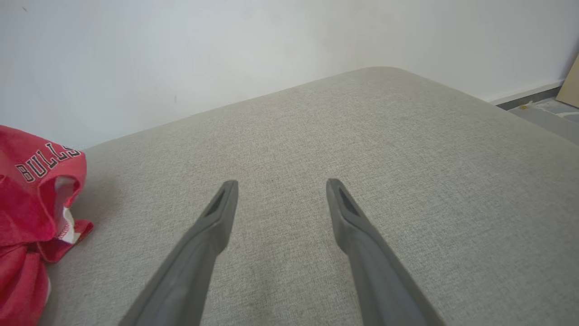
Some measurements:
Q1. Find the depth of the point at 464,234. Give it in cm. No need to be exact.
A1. 14 centimetres

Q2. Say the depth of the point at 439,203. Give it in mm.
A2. 162 millimetres

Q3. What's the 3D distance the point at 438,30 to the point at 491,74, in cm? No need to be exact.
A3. 27 centimetres

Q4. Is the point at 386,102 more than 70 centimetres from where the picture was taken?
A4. nope

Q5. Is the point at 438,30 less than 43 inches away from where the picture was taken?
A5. yep

